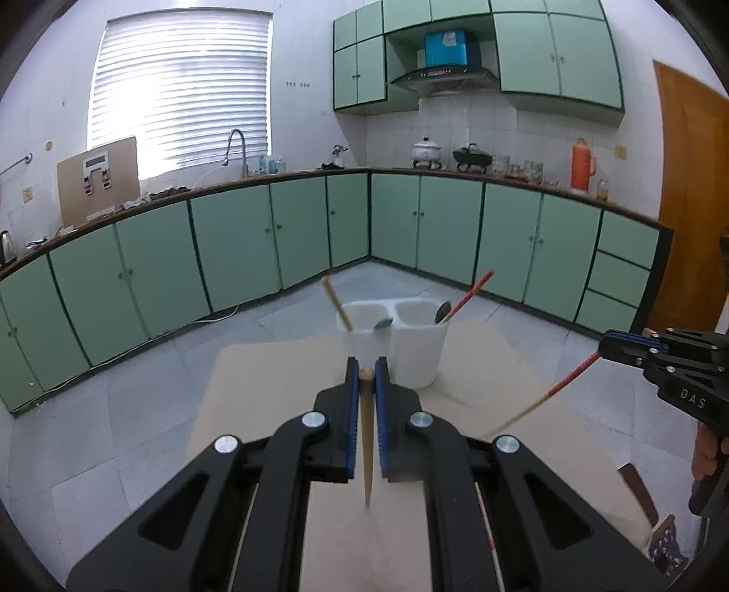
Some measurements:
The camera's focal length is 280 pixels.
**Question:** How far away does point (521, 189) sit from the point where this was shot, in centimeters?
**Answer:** 132.3 cm.

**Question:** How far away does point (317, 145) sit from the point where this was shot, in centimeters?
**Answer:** 223.0 cm.

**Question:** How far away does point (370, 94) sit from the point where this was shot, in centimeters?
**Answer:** 185.1 cm.

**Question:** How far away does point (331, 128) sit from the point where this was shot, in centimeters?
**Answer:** 226.2 cm.

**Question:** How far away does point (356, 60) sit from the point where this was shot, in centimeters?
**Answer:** 177.4 cm.

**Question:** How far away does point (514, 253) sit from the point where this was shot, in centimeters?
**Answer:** 150.4 cm.

